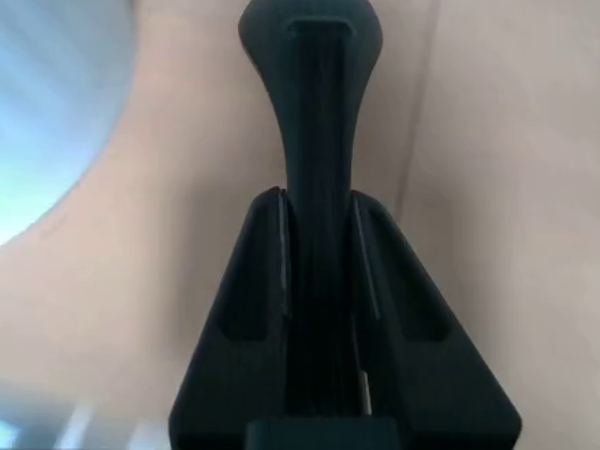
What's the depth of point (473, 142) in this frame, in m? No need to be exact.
0.18 m
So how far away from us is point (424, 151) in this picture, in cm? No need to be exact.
18 cm
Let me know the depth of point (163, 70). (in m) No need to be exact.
0.18 m
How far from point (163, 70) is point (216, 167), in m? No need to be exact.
0.05 m
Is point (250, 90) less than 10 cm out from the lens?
no
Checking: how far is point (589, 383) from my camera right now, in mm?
150 mm
